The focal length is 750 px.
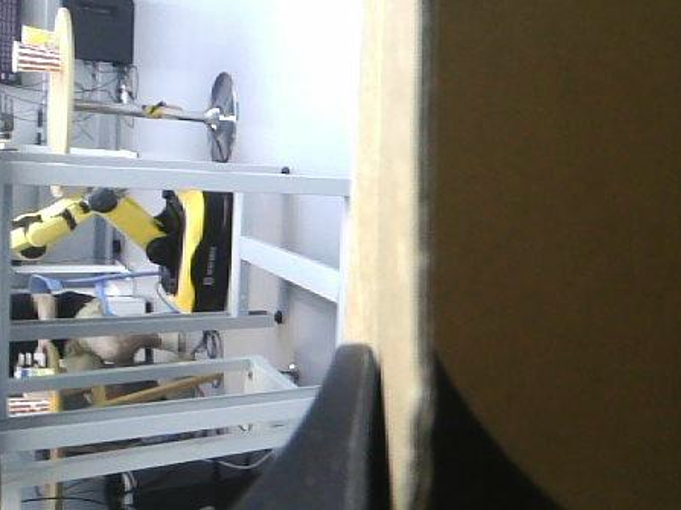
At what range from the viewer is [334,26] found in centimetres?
270.2

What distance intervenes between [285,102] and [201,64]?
127.9 cm

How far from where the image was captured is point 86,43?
5.690m

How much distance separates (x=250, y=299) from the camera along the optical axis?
327.6 centimetres

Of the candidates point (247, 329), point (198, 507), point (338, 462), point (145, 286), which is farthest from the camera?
point (145, 286)

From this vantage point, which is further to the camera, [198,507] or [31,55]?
[31,55]

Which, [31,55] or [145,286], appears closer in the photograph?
[31,55]

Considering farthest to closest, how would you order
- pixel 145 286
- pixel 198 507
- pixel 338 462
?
1. pixel 145 286
2. pixel 198 507
3. pixel 338 462

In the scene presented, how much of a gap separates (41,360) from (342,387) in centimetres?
384.3

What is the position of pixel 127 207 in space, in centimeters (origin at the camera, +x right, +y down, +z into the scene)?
(-99.2, -22.4, 357.7)

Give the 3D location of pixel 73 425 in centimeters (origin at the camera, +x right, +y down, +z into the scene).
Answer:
(-64.1, 40.9, 190.2)

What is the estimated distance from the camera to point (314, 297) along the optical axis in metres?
2.665

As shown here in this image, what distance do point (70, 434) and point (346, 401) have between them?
1962mm

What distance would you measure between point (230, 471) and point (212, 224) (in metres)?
1.373

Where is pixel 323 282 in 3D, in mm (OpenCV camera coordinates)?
(-51, 84, 2335)

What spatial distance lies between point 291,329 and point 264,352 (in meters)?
0.328

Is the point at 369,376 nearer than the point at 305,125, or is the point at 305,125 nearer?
the point at 369,376

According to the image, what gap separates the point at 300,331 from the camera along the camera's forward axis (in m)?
2.778

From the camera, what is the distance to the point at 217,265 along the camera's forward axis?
11.689ft

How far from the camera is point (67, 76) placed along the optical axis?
3.310m

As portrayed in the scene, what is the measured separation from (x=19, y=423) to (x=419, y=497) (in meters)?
1.945

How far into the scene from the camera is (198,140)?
4.170 meters

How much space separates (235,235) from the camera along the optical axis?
3244 mm
